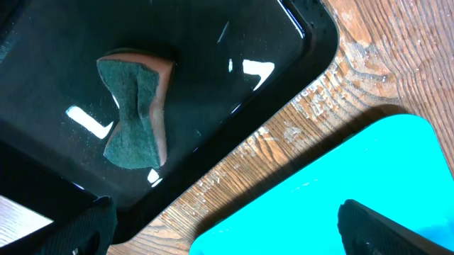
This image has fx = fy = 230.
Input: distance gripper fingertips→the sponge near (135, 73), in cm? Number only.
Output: 11.7
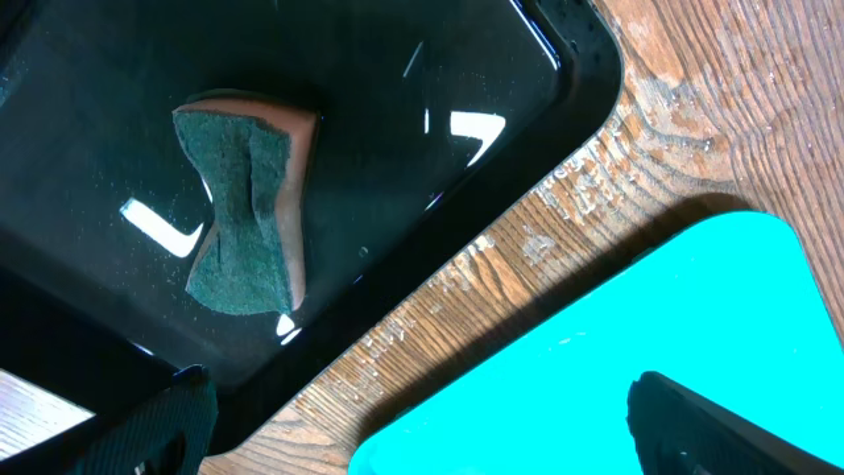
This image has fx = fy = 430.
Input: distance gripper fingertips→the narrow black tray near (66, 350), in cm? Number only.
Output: 20.4
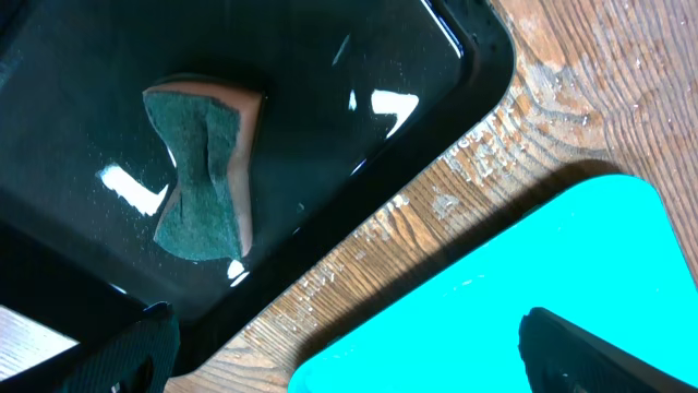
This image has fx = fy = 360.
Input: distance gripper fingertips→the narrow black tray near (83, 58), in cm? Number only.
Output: 18.4
